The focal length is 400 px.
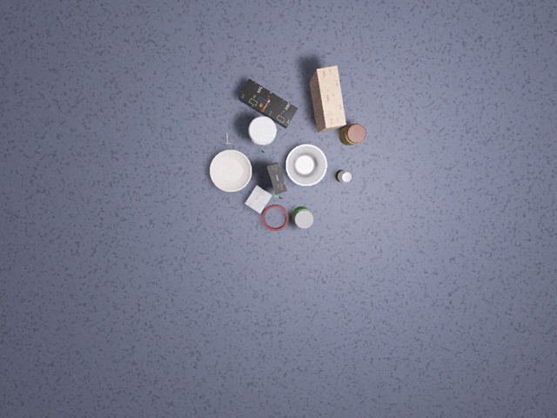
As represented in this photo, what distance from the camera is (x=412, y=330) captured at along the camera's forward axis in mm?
1486

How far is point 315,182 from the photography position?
4.461ft

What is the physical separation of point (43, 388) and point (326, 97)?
1436 mm

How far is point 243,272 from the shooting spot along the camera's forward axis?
1.437 meters

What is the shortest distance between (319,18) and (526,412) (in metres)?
1.656

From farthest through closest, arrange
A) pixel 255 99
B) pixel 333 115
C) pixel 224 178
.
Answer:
1. pixel 224 178
2. pixel 255 99
3. pixel 333 115

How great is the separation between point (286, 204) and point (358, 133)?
349 millimetres

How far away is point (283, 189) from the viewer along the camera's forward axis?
4.042 ft

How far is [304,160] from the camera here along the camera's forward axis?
1393mm

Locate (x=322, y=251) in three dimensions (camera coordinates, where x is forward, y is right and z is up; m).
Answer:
(1.438, 0.158, -0.152)

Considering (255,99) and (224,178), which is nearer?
(255,99)

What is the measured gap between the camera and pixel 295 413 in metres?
1.509

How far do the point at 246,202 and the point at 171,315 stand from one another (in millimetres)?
501

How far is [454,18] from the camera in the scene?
1.358m

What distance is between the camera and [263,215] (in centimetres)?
139.1

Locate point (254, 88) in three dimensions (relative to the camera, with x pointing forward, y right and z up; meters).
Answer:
(1.298, -0.078, 0.392)

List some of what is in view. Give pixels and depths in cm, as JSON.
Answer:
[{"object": "box", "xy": [258, 198], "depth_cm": 136.8}, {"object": "jar", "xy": [352, 134], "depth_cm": 125.7}]

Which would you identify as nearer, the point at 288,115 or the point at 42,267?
the point at 288,115
